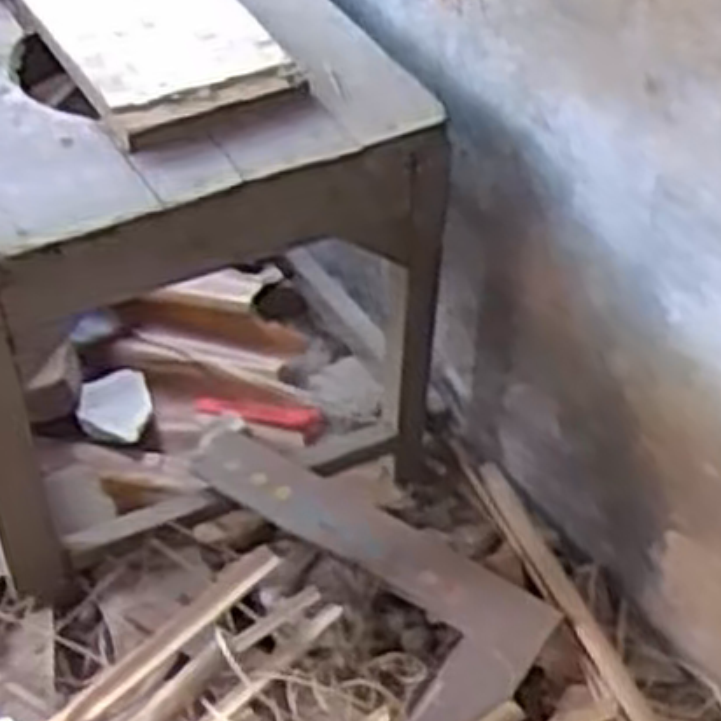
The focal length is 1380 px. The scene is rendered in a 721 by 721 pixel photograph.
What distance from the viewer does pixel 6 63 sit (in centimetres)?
116.8

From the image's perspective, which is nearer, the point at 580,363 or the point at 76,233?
the point at 76,233

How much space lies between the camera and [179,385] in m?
1.510

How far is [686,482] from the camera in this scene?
1117 millimetres

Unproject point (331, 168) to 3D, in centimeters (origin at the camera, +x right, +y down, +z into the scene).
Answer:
(-2.1, -14.5, 108.5)

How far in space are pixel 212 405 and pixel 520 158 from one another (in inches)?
19.21

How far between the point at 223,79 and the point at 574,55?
280mm

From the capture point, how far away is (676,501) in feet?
3.724

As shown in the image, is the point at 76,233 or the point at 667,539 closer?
the point at 76,233

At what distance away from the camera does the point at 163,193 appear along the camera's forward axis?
3.478 feet

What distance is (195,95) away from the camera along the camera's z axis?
111.3cm

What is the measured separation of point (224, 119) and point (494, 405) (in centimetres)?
42.1

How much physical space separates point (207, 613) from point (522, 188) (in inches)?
18.11

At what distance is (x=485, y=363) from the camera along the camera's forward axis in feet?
4.464

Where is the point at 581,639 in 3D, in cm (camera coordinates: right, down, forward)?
(19.8, 24.9, 121.0)

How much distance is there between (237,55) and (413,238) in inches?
8.13

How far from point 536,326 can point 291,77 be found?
12.28 inches

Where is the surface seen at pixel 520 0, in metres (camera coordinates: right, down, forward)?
(0.121, -0.267, 1.066)

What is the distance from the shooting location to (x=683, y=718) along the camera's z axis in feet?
3.904

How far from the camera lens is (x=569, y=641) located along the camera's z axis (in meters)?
1.213
